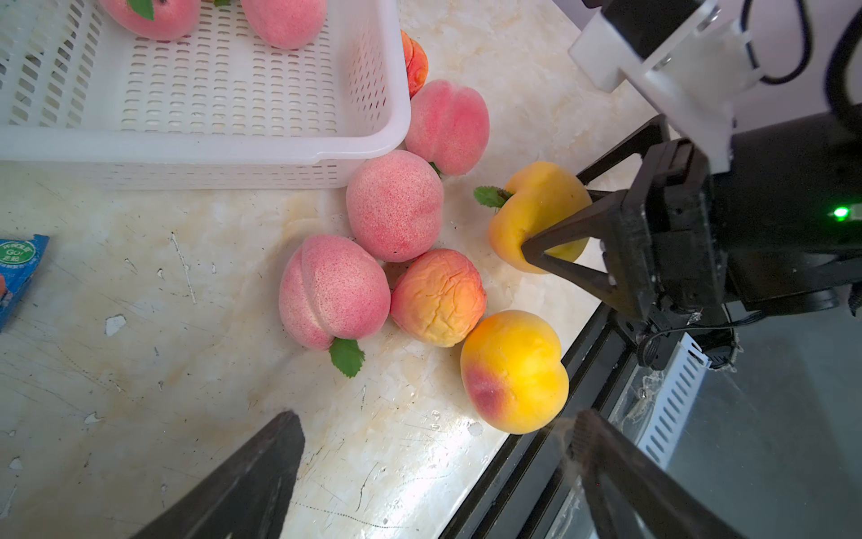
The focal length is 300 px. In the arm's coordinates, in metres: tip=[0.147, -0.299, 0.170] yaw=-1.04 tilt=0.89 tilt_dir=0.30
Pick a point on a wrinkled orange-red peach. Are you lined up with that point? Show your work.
Wrinkled orange-red peach: pixel (438, 294)
Going straight down, the gripper lands at: (379, 405)
Error right in the image ≈ 0.029 m
Error up in the image ≈ 0.069 m
Image right, in the arm's axes = (cos(yaw), sin(yaw)) = (cos(-1.04), sin(-1.04)) = (0.506, -0.862)
Image up, in the arm's axes = (-sin(yaw), cos(yaw)) = (0.862, 0.506)
Move = error right · image right + error up · image up = 0.029 · (0.506, -0.862) + 0.069 · (0.862, 0.506) = (0.074, 0.010) m
New position = tip + move = (0.147, -0.299) + (0.074, 0.010) = (0.221, -0.289) m
Distance to move = √(0.074² + 0.010²) = 0.075 m
Lined up (within 0.02 m)? 0.075 ≥ 0.02, so no
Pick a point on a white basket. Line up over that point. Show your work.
White basket: pixel (211, 109)
Going straight down, the gripper lands at: (379, 405)
Error right in the image ≈ -0.168 m
Error up in the image ≈ 0.228 m
Image right, in the arm's axes = (cos(yaw), sin(yaw)) = (cos(-1.04), sin(-1.04)) = (0.506, -0.862)
Image up, in the arm's axes = (-sin(yaw), cos(yaw)) = (0.862, 0.506)
Move = error right · image right + error up · image up = -0.168 · (0.506, -0.862) + 0.228 · (0.862, 0.506) = (0.112, 0.260) m
New position = tip + move = (0.147, -0.299) + (0.112, 0.260) = (0.259, -0.039) m
Distance to move = √(0.112² + 0.260²) = 0.283 m
Lined up already (within 0.02 m)? 0.283 ≥ 0.02, so no
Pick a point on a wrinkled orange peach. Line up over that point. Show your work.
Wrinkled orange peach: pixel (414, 55)
Going straight down, the gripper lands at: (379, 405)
Error right in the image ≈ 0.006 m
Error up in the image ≈ 0.291 m
Image right, in the arm's axes = (cos(yaw), sin(yaw)) = (cos(-1.04), sin(-1.04)) = (0.506, -0.862)
Image up, in the arm's axes = (-sin(yaw), cos(yaw)) = (0.862, 0.506)
Move = error right · image right + error up · image up = 0.006 · (0.506, -0.862) + 0.291 · (0.862, 0.506) = (0.254, 0.142) m
New position = tip + move = (0.147, -0.299) + (0.254, 0.142) = (0.401, -0.157) m
Distance to move = √(0.254² + 0.142²) = 0.291 m
Lined up already (within 0.02 m)? 0.291 ≥ 0.02, so no
